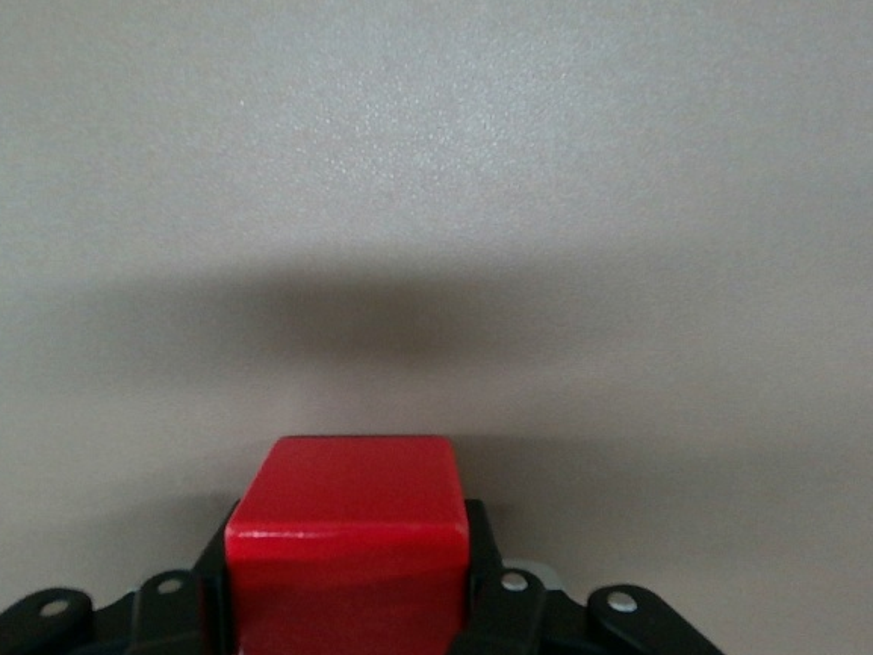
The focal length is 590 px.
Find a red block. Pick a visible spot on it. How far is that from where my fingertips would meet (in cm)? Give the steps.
Where the fingertips would meet: pixel (356, 530), depth: about 16.4 cm
Red block: pixel (347, 536), depth: about 11.9 cm
Ahead = object depth - fingertip depth = 11.9 - 16.4 = -4.5 cm
Right of the fingertips: about 0.1 cm
Down from the fingertips: about -1.6 cm
Straight-line distance = sqrt(ahead^2 + right^2 + down^2) = sqrt((-4.5)^2 + 0.1^2 + (-1.6)^2) = 4.8 cm
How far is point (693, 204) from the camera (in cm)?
15.2
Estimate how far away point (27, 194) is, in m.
0.15
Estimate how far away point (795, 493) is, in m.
0.16
